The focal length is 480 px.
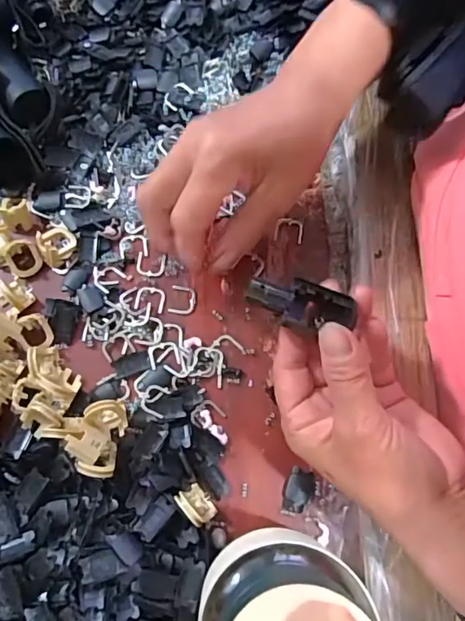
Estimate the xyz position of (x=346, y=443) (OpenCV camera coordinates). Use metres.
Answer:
(0.050, 0.061, 0.223)

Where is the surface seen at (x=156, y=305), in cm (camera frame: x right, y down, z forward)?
(-5.2, -0.2, 31.4)

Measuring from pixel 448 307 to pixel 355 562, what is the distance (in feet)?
0.489

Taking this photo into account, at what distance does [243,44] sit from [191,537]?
1.105 ft

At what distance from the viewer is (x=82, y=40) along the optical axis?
1.153 feet

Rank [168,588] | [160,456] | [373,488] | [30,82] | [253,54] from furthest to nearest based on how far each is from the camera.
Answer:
1. [253,54]
2. [30,82]
3. [160,456]
4. [168,588]
5. [373,488]

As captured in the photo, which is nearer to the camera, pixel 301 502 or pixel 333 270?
pixel 301 502

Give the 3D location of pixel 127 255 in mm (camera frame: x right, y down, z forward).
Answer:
(-73, -36, 323)

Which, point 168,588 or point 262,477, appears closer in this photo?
point 168,588

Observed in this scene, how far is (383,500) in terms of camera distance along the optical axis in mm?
221

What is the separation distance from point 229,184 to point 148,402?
138 millimetres

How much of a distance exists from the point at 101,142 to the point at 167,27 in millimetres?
100

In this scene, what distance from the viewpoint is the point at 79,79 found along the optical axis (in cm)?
33.8

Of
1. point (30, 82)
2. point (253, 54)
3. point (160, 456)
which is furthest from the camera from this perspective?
point (253, 54)

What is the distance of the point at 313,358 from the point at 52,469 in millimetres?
156

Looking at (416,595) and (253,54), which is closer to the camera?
(416,595)

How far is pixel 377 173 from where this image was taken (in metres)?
0.333

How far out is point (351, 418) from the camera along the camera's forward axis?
0.733ft

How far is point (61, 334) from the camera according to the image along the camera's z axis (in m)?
0.304

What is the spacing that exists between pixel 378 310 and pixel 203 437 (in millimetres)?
130

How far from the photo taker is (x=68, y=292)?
1.030ft

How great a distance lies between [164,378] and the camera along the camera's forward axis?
29.6 centimetres

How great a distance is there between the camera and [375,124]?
1.108 ft
